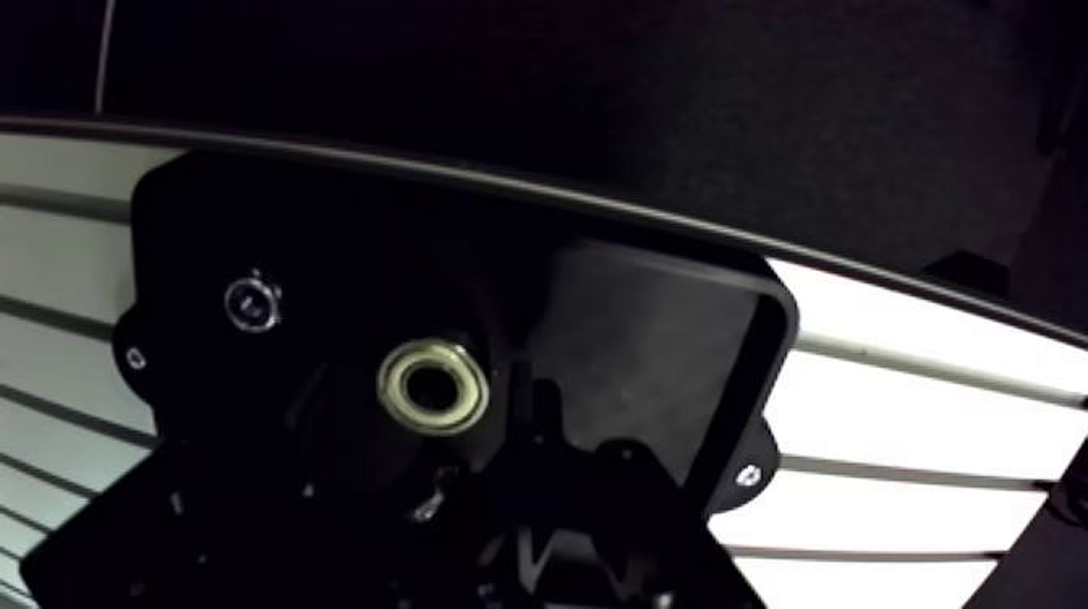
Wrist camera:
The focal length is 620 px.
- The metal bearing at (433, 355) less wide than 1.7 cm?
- no
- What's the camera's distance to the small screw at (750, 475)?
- 20.4 cm
